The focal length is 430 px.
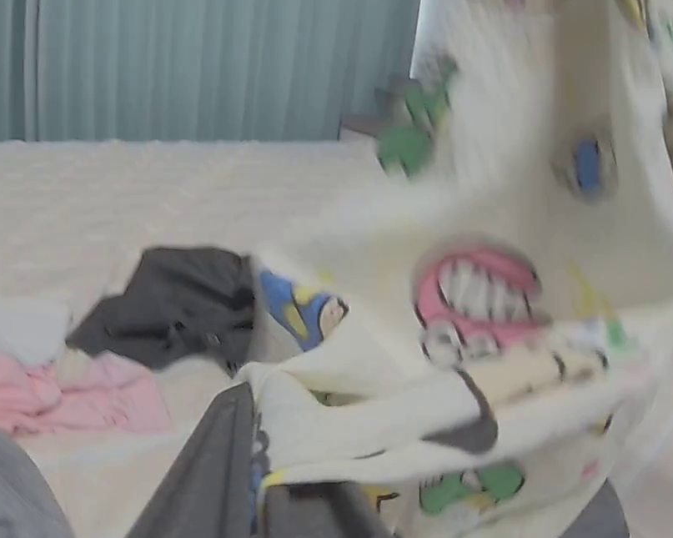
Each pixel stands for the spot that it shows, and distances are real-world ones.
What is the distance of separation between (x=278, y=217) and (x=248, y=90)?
1007mm

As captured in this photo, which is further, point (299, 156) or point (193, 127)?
point (193, 127)

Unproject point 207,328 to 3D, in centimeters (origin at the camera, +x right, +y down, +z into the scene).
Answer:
(-11.8, 5.8, 39.7)

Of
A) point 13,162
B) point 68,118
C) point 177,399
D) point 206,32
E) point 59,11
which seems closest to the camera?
point 177,399

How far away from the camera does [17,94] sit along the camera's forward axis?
1.06 m

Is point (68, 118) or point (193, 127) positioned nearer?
point (68, 118)

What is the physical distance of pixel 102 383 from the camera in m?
0.34

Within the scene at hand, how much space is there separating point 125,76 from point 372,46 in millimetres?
1157

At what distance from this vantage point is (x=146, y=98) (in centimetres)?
134.0

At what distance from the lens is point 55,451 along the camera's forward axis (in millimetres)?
278

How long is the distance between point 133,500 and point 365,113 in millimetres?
1997

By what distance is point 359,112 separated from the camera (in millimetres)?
1993

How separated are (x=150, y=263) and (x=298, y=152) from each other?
92.5 centimetres

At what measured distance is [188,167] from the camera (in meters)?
0.96

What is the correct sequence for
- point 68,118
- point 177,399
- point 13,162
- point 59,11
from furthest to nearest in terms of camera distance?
point 68,118 → point 59,11 → point 13,162 → point 177,399

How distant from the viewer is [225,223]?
713 millimetres

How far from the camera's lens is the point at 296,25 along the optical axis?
1.55 m

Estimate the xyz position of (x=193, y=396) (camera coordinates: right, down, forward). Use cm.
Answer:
(-12.1, 11.6, 36.8)

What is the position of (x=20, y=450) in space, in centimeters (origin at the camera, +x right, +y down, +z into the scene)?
(-17.4, 11.5, 20.7)

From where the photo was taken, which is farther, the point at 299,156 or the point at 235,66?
the point at 235,66

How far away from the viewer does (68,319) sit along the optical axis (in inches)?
15.38

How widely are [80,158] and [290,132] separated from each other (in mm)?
1054

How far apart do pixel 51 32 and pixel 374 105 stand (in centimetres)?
149.2
